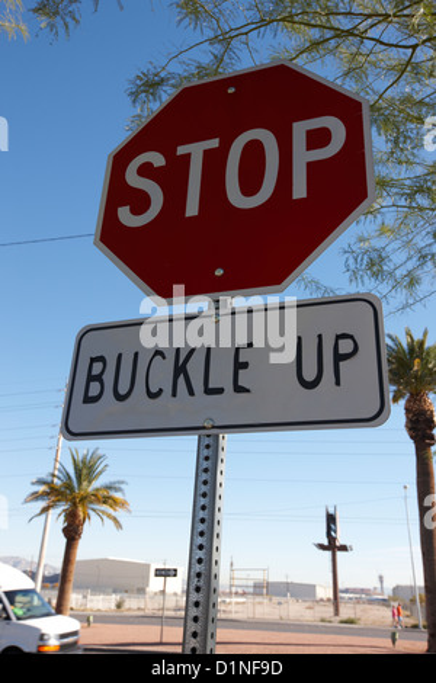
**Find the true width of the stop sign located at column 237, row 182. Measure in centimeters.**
Probably around 81.4 cm.

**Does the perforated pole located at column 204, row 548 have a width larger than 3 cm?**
yes

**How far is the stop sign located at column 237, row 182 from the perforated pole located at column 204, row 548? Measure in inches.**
Close to 38.2 in.

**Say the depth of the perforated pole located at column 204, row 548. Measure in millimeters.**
Roughly 1678 mm.

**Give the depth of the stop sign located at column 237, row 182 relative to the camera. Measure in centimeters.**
Close to 202.5 cm.

